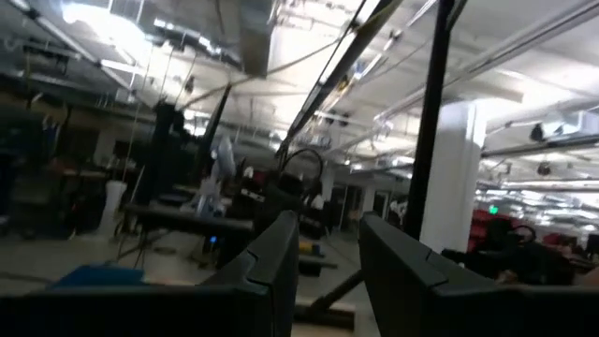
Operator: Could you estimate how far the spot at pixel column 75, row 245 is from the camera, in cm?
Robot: 363.2 cm
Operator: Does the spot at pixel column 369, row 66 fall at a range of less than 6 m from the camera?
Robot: Yes
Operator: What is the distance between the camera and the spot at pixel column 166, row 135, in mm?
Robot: 1148 mm
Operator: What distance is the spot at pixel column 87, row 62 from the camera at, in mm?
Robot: 4435 mm
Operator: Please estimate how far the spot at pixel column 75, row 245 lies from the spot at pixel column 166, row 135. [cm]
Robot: 349.7 cm
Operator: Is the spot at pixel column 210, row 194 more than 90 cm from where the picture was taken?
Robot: Yes
